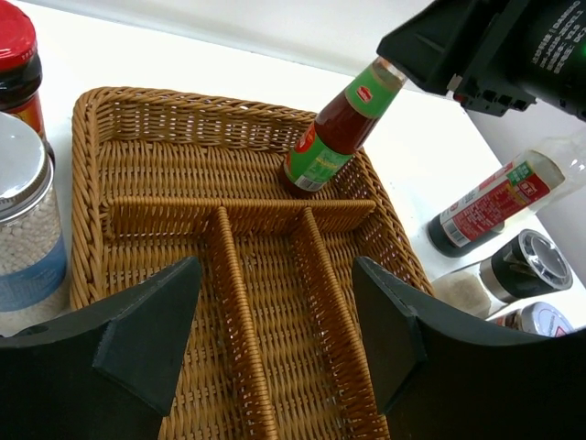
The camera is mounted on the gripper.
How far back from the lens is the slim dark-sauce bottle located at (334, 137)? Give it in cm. Roughly 31.9 cm from the viewpoint.
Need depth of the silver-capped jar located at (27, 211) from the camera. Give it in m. 0.156 m.
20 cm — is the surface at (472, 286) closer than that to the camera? no
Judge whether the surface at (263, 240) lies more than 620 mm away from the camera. no
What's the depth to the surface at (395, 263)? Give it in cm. It's roughly 36.0 cm from the lens.
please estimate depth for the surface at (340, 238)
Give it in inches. Maybe 15.7 in.
